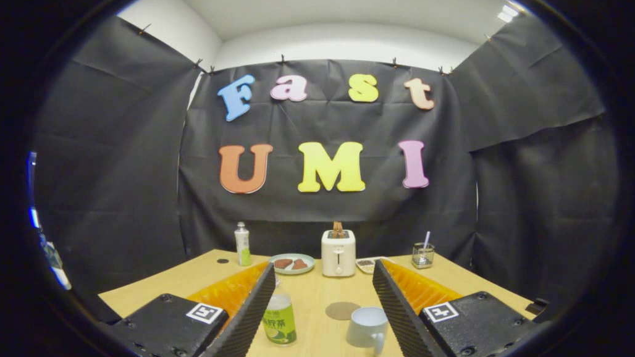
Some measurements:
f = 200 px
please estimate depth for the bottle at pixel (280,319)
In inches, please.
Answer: Close to 9 inches.
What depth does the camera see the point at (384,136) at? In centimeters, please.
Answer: About 104 centimeters.
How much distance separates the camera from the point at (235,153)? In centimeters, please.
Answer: The depth is 105 centimeters.
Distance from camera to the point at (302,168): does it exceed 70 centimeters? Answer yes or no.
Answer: Yes.
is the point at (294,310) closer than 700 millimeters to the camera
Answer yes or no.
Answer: Yes.
